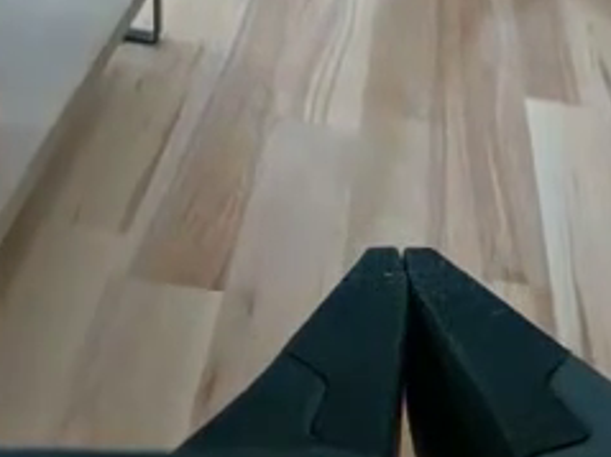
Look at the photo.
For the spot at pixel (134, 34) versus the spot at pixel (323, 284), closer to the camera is the spot at pixel (323, 284).
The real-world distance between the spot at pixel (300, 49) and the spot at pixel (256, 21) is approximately 3.6 centimetres.
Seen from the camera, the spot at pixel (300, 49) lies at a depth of 46.2 centimetres.
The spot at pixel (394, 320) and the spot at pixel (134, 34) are 39.8 centimetres apart.
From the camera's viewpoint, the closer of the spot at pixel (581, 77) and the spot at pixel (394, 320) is the spot at pixel (394, 320).
